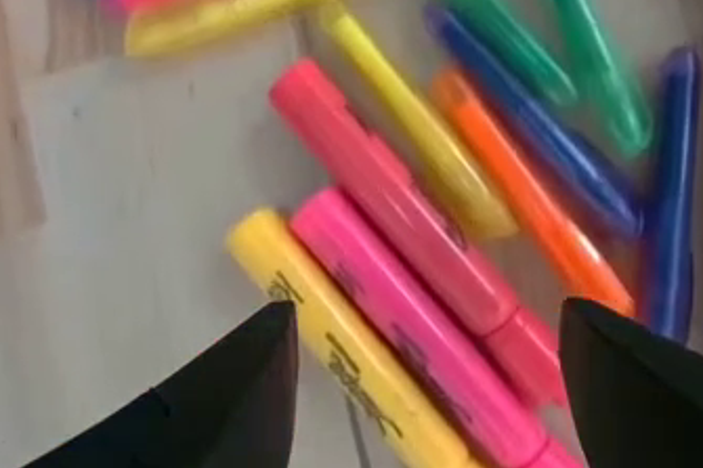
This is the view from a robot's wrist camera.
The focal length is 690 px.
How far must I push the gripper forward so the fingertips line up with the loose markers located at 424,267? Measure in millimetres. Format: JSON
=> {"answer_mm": 76}
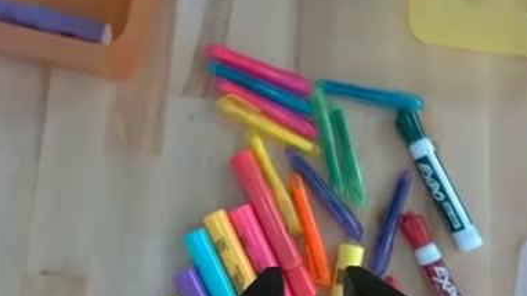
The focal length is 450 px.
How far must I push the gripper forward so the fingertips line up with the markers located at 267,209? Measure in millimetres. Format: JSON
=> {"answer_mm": 211}
